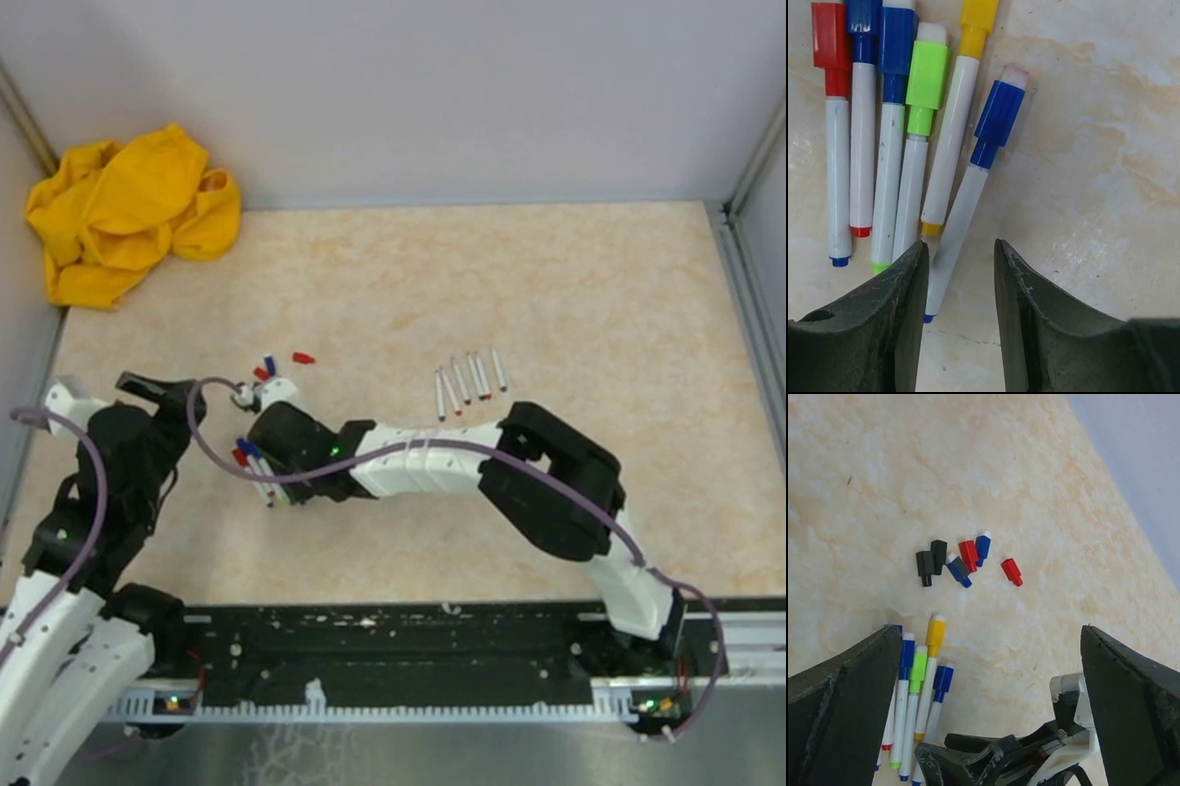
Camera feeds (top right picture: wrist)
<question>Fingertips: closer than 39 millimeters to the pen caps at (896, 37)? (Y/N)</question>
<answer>N.</answer>
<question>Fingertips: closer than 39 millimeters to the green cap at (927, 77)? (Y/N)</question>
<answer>N.</answer>
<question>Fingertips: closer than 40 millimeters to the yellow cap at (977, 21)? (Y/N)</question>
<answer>N.</answer>
